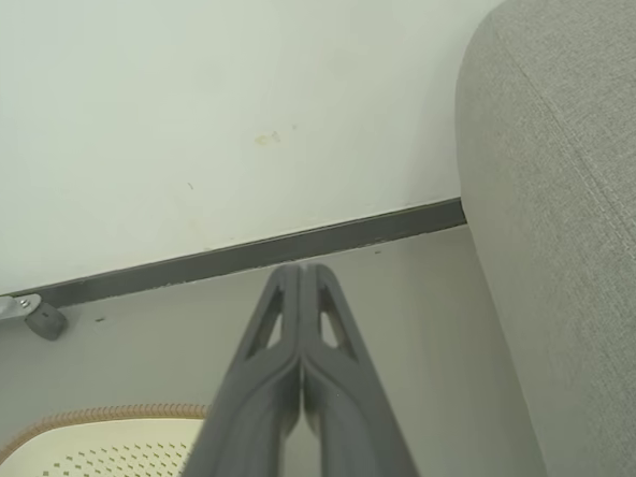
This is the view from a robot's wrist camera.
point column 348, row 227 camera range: 78.2 cm.
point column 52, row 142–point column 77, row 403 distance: 36.5 cm.
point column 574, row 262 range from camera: 27.0 cm.
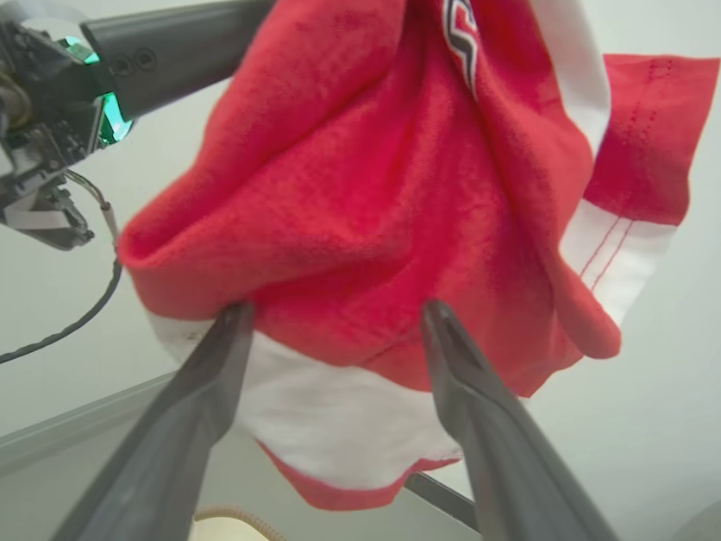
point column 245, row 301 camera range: 10.4 cm.
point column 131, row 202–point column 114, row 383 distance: 35.9 cm.
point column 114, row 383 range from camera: 80.2 cm.
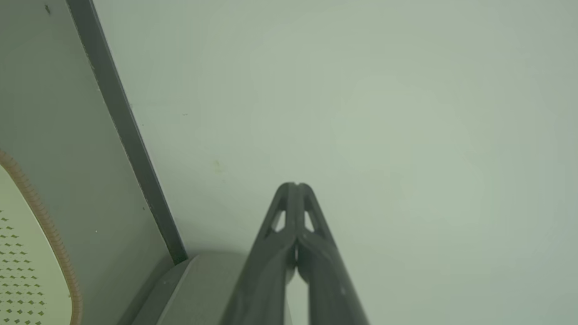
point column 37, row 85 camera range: 53.5 cm.
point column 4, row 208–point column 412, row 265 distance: 80.9 cm.
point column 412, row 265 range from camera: 76.0 cm.
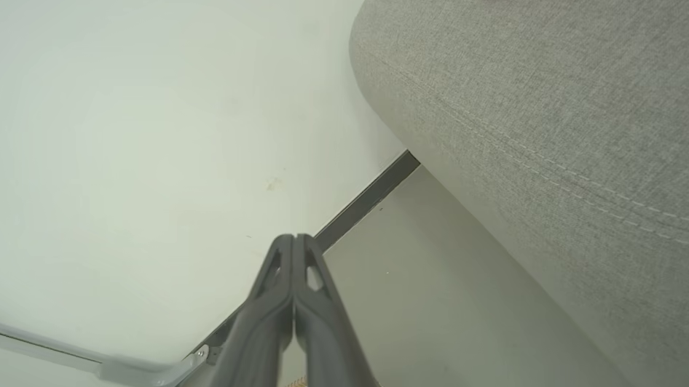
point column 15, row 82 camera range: 47.3 cm.
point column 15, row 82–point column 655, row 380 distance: 75.0 cm.
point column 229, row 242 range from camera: 73.5 cm.
